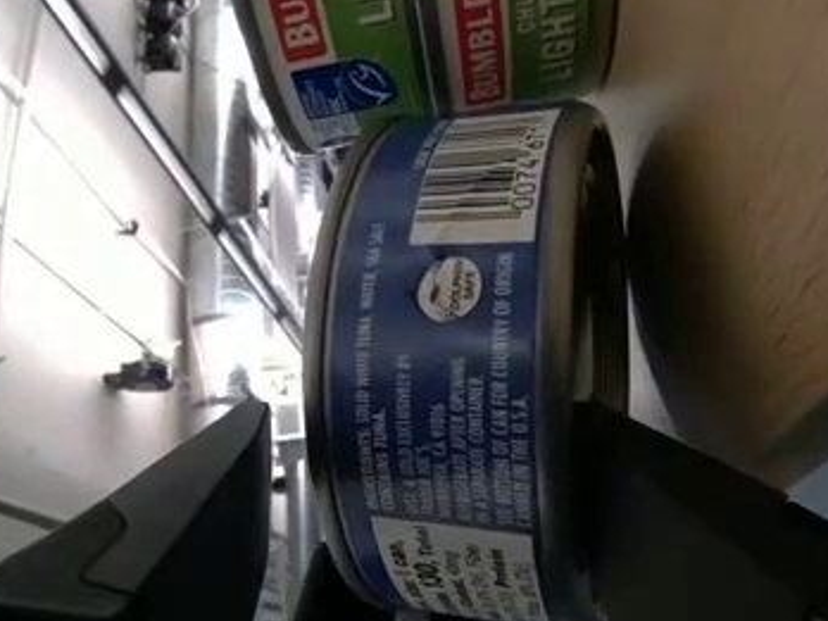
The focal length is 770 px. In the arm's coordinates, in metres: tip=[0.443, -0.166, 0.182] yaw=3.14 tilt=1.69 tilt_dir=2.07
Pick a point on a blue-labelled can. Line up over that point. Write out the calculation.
Blue-labelled can: pixel (469, 346)
Where the gripper would land: (423, 424)
Offset right in the image ≈ -0.014 m, after correcting for the viewing angle (in raw pixels, the point is right of the landing spot)
Offset up in the image ≈ -0.002 m
Image right, in the arm's axes = (cos(yaw), sin(yaw)) = (cos(3.14), sin(3.14)) = (-1.000, 0.002)
Image up, in the arm's axes = (-sin(yaw), cos(yaw)) = (-0.002, -1.000)
Move = offset right × image right + offset up × image up = -0.014 × (-1.000, 0.002) + (-0.002) × (-0.002, -1.000) = (0.014, 0.002) m
Goal = tip + move = (0.443, -0.166) + (0.014, 0.002) = (0.457, -0.164) m
Distance to move = √(0.014² + 0.002²) = 0.014 m
Already lined up (within 0.02 m)? 0.014 < 0.02, so yes
